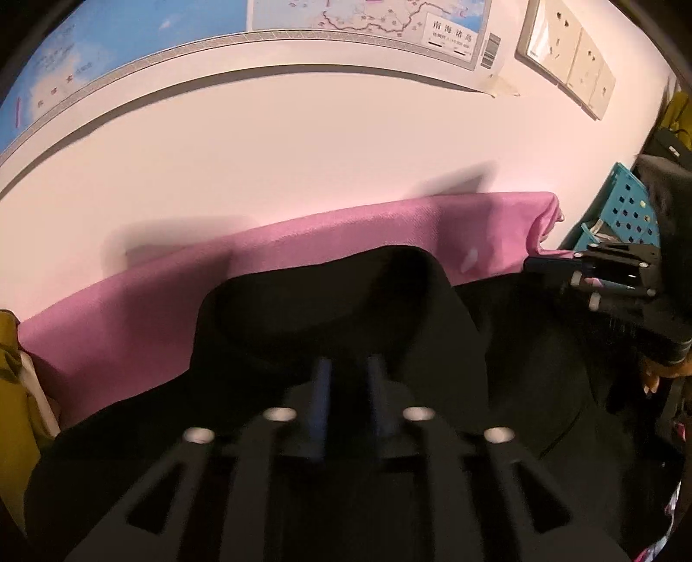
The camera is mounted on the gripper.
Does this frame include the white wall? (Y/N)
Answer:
Y
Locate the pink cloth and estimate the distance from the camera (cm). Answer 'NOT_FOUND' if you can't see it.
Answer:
column 129, row 320, 13.7 cm
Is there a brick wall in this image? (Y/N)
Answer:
N
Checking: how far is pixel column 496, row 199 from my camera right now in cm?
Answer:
22.5 cm
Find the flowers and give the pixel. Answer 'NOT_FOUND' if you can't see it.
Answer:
NOT_FOUND
